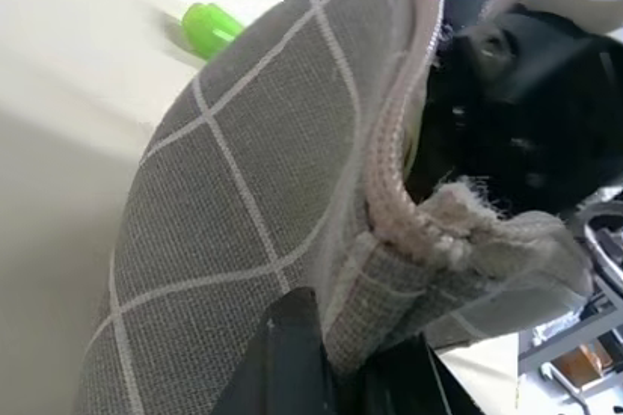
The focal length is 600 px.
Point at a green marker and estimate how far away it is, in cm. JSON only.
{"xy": [211, 26], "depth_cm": 33.3}
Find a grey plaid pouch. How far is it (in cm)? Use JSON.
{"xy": [269, 192], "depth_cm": 12.6}
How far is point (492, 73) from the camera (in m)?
0.144
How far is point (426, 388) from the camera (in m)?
0.065
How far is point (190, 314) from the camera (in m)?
0.114
